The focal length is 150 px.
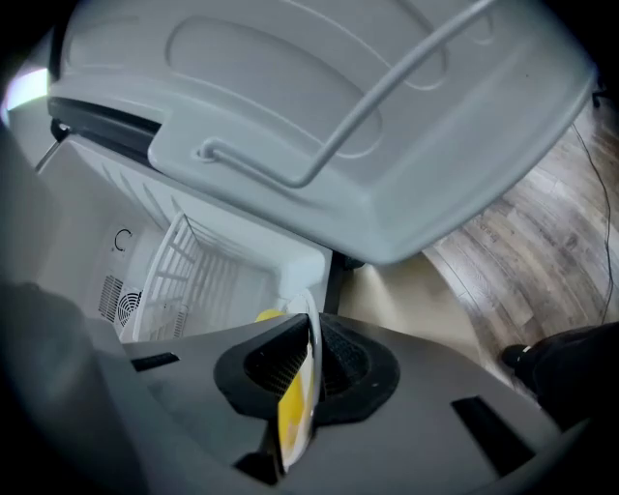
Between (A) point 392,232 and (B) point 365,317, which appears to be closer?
(A) point 392,232

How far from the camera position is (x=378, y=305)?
0.476 ft

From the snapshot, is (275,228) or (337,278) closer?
(275,228)

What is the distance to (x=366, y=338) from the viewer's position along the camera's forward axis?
0.068m

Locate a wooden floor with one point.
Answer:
[542,242]

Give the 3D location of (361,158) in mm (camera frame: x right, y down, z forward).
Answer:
(31, -53, 79)

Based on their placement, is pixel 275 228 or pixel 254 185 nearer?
pixel 254 185

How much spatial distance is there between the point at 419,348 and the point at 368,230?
2.69 inches

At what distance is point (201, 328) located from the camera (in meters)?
0.226

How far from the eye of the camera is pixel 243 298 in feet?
0.925

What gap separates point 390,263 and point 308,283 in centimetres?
11.6

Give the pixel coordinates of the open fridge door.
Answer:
(319, 106)

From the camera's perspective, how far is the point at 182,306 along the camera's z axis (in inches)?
8.55

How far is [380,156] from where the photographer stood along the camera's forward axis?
0.075m

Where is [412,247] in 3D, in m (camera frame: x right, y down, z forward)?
(0.052, 0.001, 0.067)

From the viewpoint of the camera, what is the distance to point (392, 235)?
7.7cm

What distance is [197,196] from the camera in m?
0.108

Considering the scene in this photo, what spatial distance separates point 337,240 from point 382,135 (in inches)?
2.52

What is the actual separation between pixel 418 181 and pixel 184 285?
0.334m

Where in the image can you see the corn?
(290, 416)
